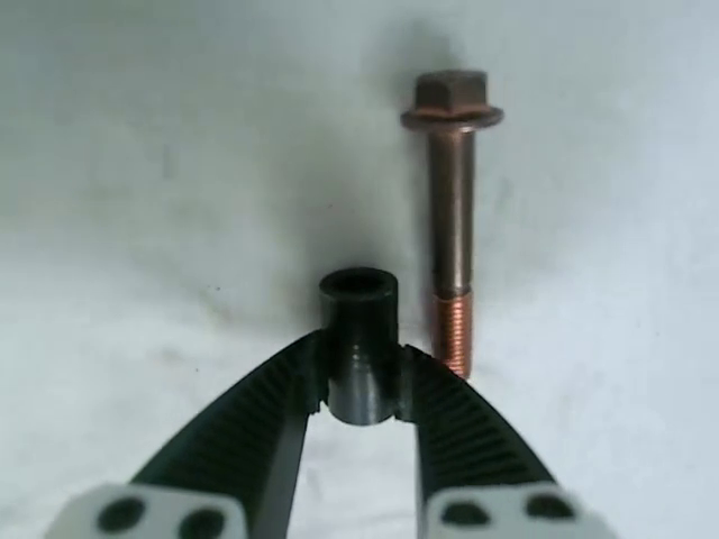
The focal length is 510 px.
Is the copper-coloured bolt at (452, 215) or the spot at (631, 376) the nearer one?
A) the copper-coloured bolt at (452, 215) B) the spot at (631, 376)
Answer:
A
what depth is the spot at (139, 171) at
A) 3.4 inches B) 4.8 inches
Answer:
B
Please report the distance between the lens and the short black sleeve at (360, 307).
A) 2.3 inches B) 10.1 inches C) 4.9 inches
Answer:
C
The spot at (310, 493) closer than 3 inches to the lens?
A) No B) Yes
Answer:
A
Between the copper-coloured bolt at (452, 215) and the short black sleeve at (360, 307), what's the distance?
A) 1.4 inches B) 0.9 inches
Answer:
A
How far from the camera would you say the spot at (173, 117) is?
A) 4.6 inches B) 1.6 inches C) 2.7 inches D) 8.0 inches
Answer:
A
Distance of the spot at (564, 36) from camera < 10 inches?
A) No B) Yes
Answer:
B
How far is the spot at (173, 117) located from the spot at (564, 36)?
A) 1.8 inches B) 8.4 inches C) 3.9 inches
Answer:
C
